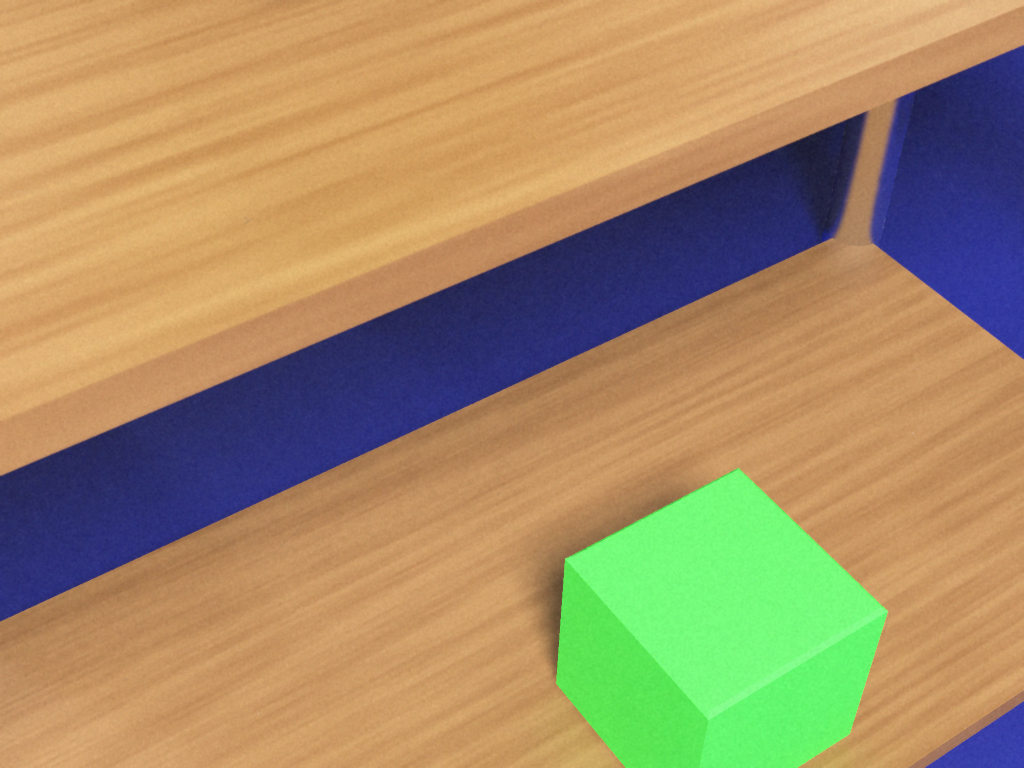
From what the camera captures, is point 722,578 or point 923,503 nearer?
point 722,578

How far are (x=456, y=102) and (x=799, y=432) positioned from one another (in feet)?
0.90

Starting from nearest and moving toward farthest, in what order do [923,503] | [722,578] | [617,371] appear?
1. [722,578]
2. [923,503]
3. [617,371]

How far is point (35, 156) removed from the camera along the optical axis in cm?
16.8

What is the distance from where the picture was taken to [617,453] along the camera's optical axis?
425 mm

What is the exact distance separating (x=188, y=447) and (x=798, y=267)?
0.19 metres

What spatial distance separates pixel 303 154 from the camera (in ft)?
0.56

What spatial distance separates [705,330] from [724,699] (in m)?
0.17

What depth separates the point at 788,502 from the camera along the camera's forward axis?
414 mm

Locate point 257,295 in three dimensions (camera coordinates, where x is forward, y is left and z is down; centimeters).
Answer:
(15.3, 2.5, -0.9)

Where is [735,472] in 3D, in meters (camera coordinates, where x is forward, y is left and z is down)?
(0.355, -0.051, 0.020)

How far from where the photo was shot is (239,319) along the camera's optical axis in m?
0.15

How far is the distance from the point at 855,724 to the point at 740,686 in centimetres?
6.5

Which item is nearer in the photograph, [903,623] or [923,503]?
[903,623]

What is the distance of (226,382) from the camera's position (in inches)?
17.75

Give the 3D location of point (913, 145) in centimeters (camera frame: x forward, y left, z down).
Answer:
(54.1, -13.9, -8.3)

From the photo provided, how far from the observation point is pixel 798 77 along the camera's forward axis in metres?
0.18

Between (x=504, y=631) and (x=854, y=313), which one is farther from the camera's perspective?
(x=854, y=313)

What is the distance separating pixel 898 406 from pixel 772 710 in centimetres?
14.1

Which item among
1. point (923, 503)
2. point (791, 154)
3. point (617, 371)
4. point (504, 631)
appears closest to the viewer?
point (504, 631)

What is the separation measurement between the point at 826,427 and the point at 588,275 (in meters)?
0.10

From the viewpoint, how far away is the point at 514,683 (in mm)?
371

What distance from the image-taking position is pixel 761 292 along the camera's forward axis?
0.47 metres
